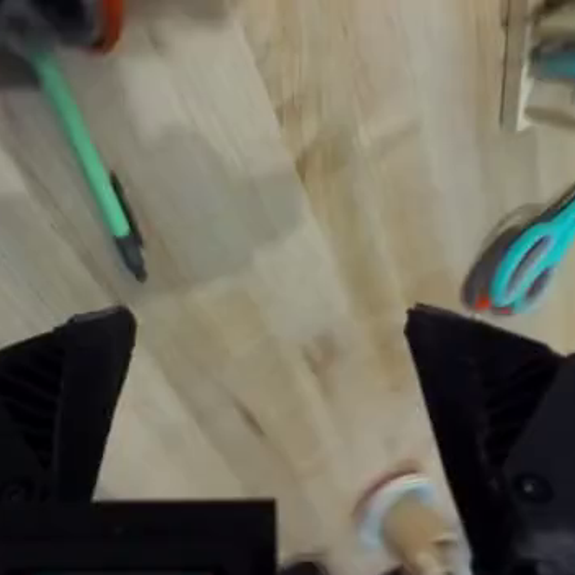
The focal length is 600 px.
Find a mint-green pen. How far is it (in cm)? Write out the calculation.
Pixel: (102, 180)
Endpoints: (41, 51), (146, 278)
Apparent span = sqrt((146 - 41)**2 + (278 - 51)**2) = 250 px
Real span ~ 13.1 cm
Distance = focal length * real span / apparent span = 600 * 13.1 / 250 = 31.4 cm
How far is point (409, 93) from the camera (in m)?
0.377
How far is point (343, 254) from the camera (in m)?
0.416
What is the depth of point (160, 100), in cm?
31.2
